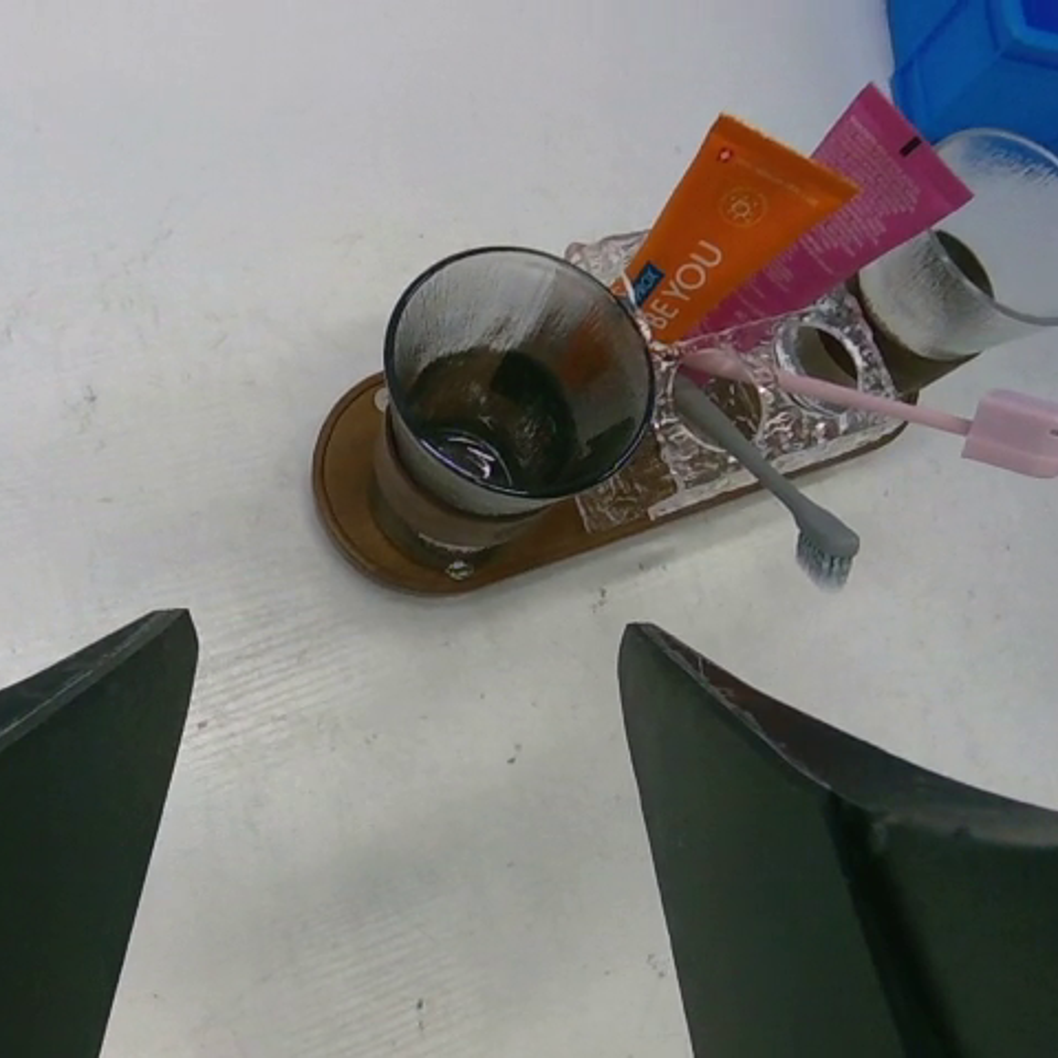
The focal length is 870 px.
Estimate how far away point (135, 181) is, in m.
0.397
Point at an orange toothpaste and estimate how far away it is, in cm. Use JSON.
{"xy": [752, 192], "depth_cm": 25.8}
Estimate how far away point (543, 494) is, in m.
0.244
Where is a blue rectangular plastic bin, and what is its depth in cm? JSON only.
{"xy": [1045, 71], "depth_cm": 44.8}
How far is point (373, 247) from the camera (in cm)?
41.3
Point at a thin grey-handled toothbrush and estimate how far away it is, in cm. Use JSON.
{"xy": [825, 549], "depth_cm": 23.1}
